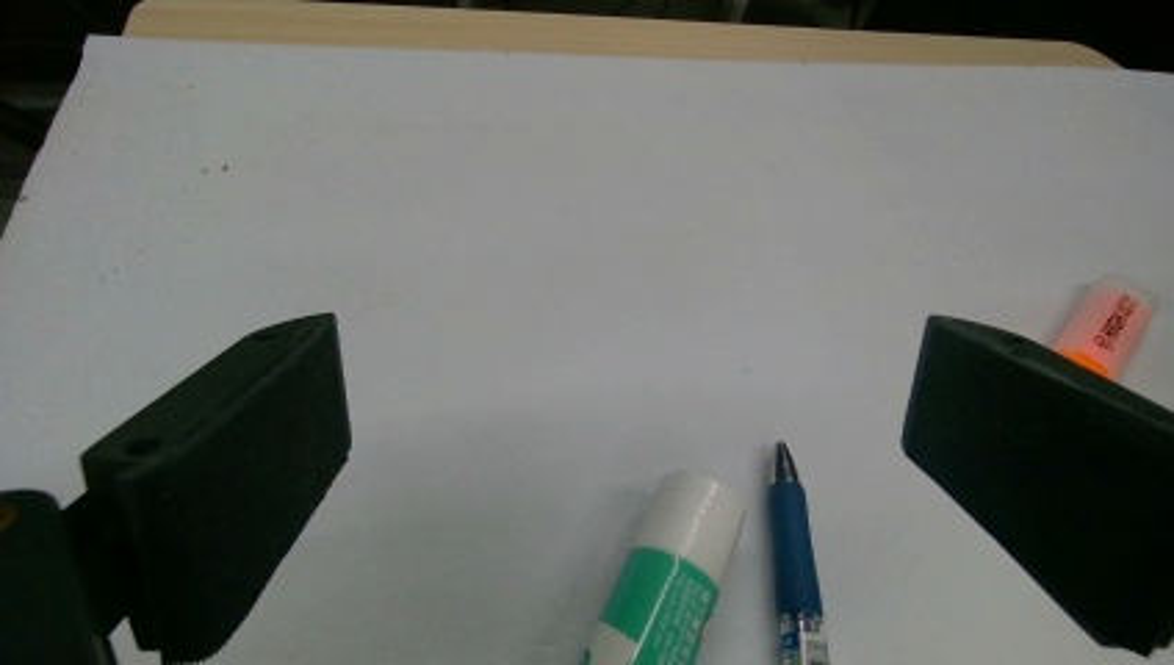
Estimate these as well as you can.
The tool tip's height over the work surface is 0.086 meters.
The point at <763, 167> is 0.000 meters above the work surface.
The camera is 0.171 meters above the work surface.
